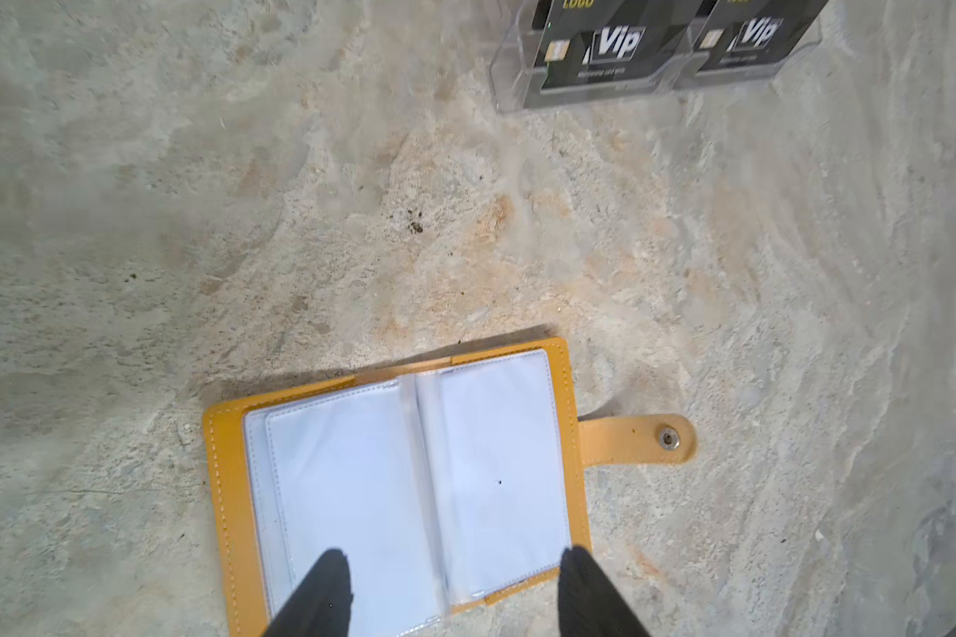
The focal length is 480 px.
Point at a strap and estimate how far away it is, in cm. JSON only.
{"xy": [655, 439], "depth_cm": 21.9}
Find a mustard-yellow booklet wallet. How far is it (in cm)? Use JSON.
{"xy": [417, 465], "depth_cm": 20.0}
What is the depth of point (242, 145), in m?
0.19
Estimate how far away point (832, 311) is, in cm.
30.1
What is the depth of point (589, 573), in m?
0.08
